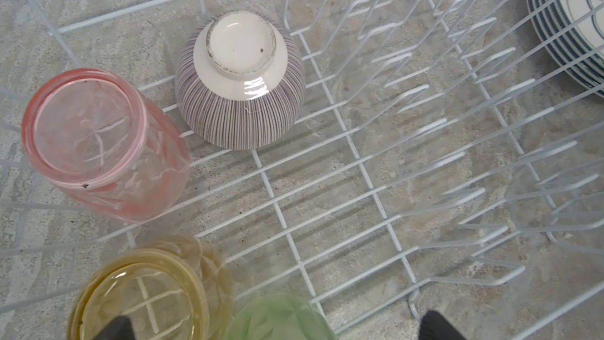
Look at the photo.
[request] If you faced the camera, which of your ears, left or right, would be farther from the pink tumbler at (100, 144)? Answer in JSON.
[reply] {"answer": "left"}
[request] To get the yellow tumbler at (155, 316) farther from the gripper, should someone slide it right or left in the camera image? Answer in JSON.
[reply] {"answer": "left"}
